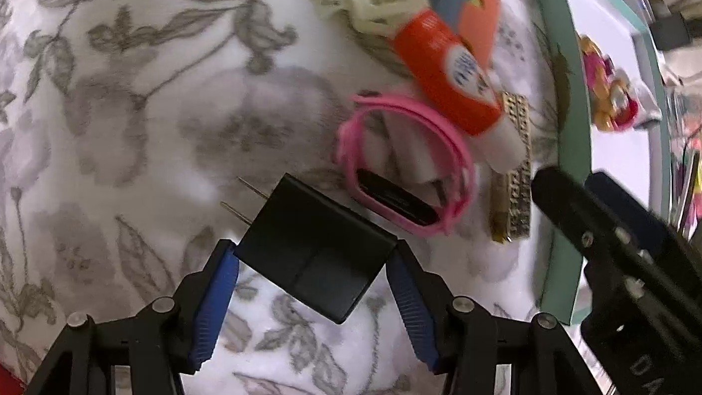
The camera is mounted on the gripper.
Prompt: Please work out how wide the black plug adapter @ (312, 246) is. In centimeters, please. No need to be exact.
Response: 5 cm

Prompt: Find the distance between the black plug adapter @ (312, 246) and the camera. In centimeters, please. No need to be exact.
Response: 11 cm

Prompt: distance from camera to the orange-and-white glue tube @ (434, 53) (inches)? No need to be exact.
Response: 4 in

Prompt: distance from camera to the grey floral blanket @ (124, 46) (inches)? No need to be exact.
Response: 5 in

